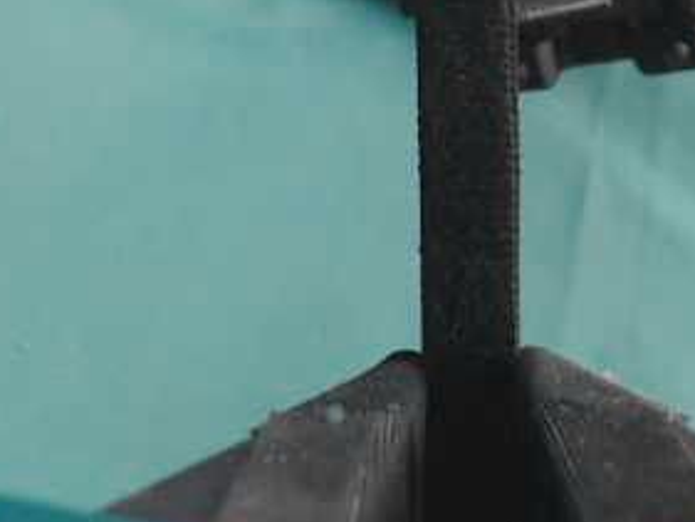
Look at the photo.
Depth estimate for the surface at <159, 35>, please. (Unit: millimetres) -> 592 mm
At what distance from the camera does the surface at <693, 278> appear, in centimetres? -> 63.7 cm
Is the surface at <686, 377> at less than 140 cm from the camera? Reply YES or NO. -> YES
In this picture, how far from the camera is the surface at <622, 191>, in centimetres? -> 65.9 cm
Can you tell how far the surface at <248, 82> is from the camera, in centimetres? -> 59.6 cm
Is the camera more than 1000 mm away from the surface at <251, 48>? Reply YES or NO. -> NO
